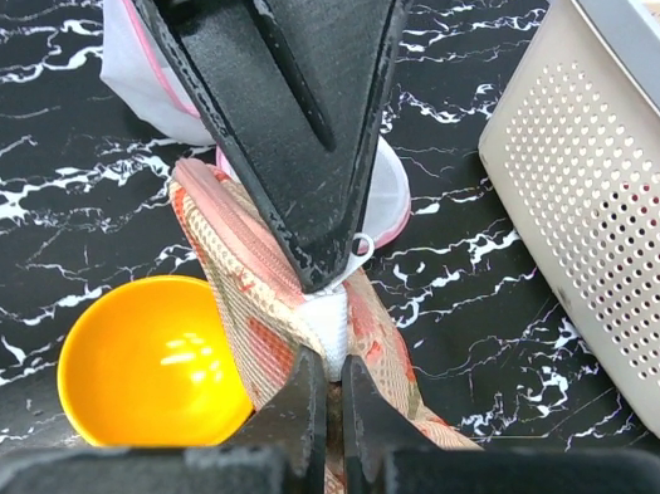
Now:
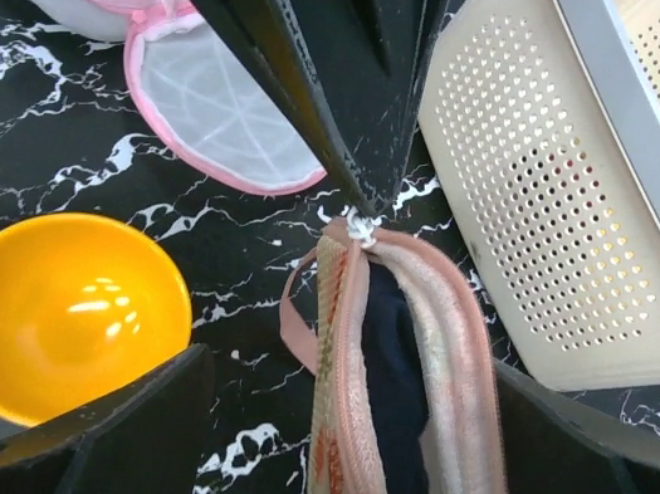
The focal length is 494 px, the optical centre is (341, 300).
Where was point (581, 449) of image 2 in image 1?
on the gripper
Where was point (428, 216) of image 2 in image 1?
[509, 268]
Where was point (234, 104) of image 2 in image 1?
hidden
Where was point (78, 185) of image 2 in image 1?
[178, 260]
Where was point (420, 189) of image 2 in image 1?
[499, 242]
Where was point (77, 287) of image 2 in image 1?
[167, 341]
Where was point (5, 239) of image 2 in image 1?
[111, 298]
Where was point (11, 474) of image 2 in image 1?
on the gripper
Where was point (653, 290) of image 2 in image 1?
out of view
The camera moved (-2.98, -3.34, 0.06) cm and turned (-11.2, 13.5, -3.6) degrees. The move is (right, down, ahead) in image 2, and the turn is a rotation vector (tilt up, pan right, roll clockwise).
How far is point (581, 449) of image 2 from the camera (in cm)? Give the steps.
Same point in image 1: it moves with the camera, so can't triangulate
Depth by eye ≈ 8.1 cm
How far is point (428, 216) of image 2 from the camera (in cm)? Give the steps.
Same point in image 1: (509, 268)
Lens distortion: small
With the camera's turn undone = (509, 268) rotated by (11.2, -13.5, 3.6) degrees = (394, 179)
Disparity in y = 179 - 216 = -37 px
Pixels from centre = 179 - 300 = -121 px
Depth = (focal length · move down - pixels from centre · move ahead) / disparity = (494 · (-3.34) - (-121) · 0.06) / (-37) = (-1649.96 - (-7.26)) / (-37) = -1642.7 / (-37) = 44.4 cm
